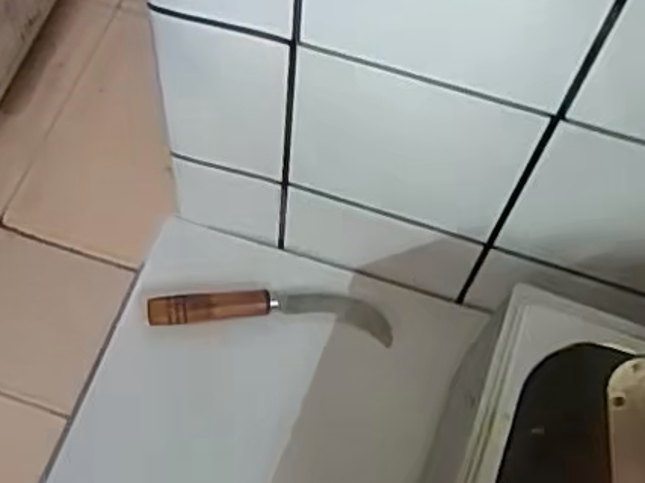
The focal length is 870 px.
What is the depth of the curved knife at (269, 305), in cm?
69.3
